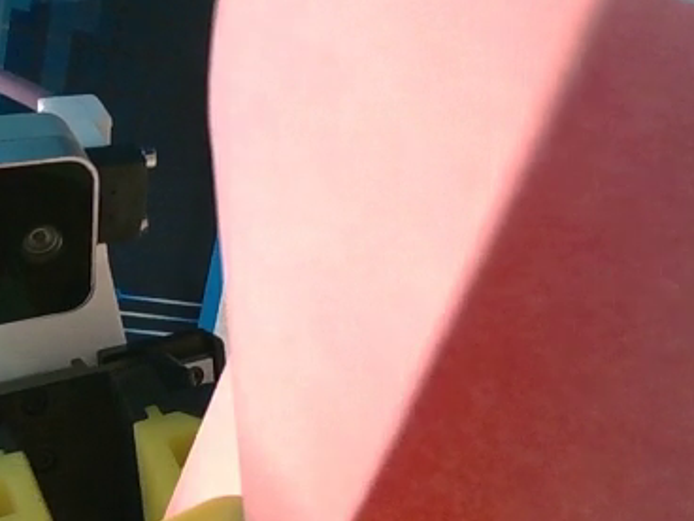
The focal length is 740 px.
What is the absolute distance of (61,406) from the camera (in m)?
0.168

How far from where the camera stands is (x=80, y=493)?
0.551ft

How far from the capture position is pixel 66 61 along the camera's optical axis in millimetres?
665

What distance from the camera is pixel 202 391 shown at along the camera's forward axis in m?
0.176

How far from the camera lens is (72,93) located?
0.675 metres

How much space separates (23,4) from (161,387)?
1.936 ft

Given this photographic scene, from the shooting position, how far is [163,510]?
14.9 cm

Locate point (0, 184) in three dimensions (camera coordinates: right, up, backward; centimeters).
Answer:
(-7.1, 1.6, -14.4)

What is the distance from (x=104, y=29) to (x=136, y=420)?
23.41 inches

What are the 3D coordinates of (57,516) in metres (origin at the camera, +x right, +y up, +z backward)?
(-0.067, -0.059, -0.163)

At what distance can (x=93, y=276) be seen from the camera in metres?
0.171

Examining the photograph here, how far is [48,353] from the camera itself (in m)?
0.183

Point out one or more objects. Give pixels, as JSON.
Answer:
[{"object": "sheet", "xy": [496, 180]}]
